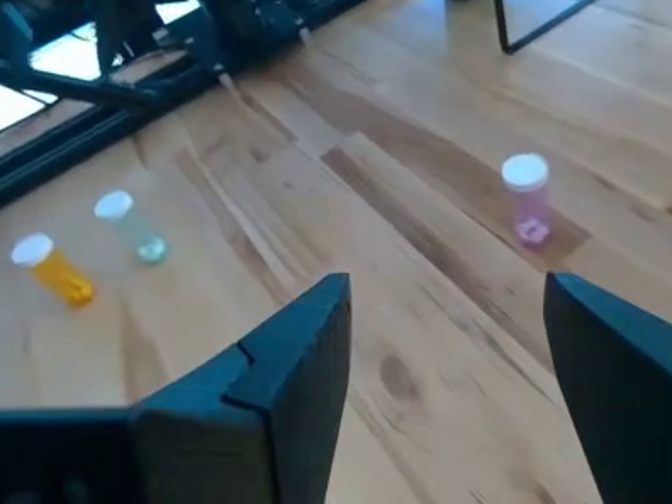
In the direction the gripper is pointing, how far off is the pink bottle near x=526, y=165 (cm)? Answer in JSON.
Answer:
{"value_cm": 21.9}
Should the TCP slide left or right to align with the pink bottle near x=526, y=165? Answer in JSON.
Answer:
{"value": "right"}
